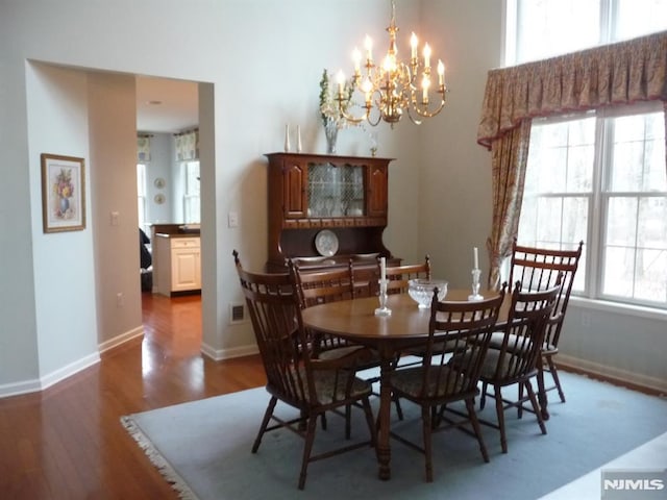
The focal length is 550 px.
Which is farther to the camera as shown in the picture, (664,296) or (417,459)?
(664,296)

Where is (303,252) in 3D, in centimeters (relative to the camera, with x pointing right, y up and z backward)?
(-27, -2, -503)

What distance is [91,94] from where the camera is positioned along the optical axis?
4664 mm

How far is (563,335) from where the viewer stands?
179 inches

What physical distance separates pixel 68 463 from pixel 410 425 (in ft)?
6.12

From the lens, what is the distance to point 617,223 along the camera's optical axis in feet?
13.7

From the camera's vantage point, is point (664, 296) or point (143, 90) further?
point (143, 90)

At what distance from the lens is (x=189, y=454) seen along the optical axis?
2.92 meters

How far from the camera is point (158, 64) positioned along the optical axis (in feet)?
13.6

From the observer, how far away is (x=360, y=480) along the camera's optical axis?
2.65 meters

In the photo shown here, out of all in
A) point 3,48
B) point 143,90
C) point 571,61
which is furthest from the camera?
point 143,90

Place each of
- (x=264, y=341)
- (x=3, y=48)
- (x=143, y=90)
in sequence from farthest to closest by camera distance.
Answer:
(x=143, y=90) → (x=3, y=48) → (x=264, y=341)

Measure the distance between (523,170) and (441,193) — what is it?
3.49 feet

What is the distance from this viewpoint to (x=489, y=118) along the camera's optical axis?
15.8ft

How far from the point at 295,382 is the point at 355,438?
0.68 metres

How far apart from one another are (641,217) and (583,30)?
1.52m

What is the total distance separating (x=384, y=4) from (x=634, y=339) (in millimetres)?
3713

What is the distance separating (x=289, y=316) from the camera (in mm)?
2762

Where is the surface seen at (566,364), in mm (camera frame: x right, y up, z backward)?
(1895, -928, -4504)

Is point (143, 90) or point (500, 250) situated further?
point (143, 90)

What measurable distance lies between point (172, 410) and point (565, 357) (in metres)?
3.10

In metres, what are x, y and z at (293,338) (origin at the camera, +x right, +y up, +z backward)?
(-0.20, -0.43, -2.71)

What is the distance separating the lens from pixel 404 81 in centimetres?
331
